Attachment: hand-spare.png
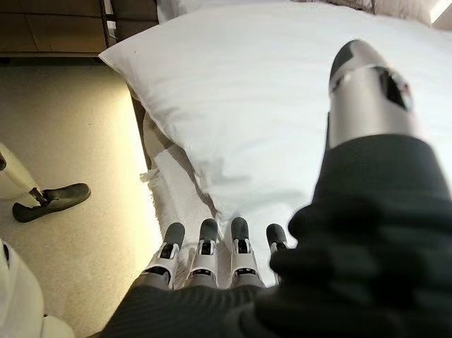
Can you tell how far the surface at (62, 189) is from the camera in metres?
Around 0.60 m
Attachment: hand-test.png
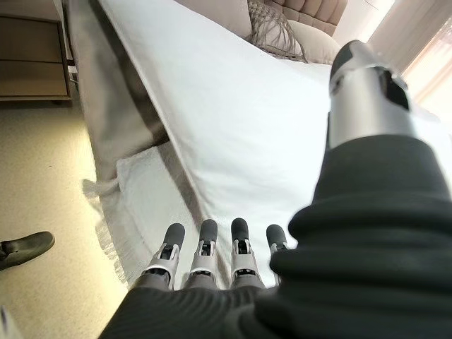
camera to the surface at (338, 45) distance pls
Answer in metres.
Around 1.67 m
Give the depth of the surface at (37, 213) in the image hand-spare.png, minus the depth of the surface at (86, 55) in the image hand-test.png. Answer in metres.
0.15 m
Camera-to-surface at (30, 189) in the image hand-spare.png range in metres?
Around 0.57 m
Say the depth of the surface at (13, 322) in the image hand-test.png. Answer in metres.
Around 0.45 m
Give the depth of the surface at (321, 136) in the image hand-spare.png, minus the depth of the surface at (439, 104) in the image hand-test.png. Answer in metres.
-2.11 m
